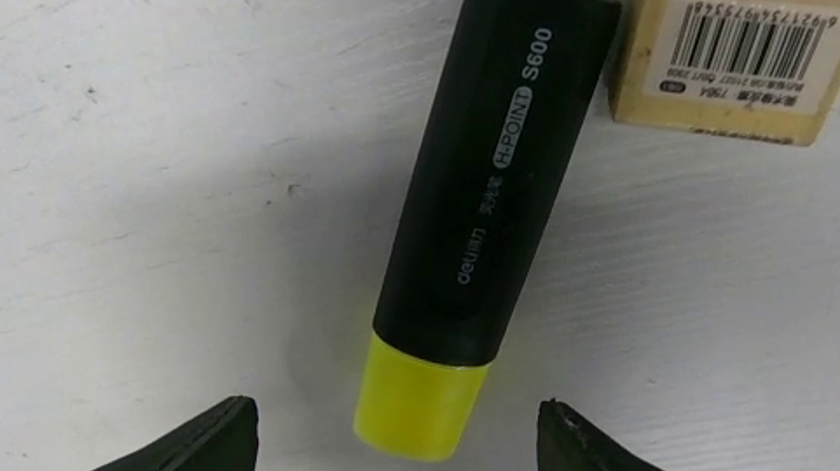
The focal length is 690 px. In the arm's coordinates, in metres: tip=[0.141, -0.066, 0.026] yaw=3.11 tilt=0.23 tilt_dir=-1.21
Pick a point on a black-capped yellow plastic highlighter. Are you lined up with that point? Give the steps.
Black-capped yellow plastic highlighter: at (533, 34)
Spot straight below the gripper: (396, 401)
Error right in the image ≈ 0.023 m
Error up in the image ≈ 0.078 m
Image right, in the arm's axes = (cos(yaw), sin(yaw)) = (cos(3.11), sin(3.11)) = (-1.000, 0.032)
Image up, in the arm's axes = (-sin(yaw), cos(yaw)) = (-0.032, -1.000)
Move = error right * image right + error up * image up = 0.023 * (-1.000, 0.032) + 0.078 * (-0.032, -1.000) = (-0.025, -0.077) m
Goal = tip + move = (0.141, -0.066) + (-0.025, -0.077) = (0.116, -0.143) m
Distance to move = sqrt((-0.025)^2 + (-0.077)^2) = 0.081 m
Lined up (within 0.02 m)? 0.081 >= 0.02, so no
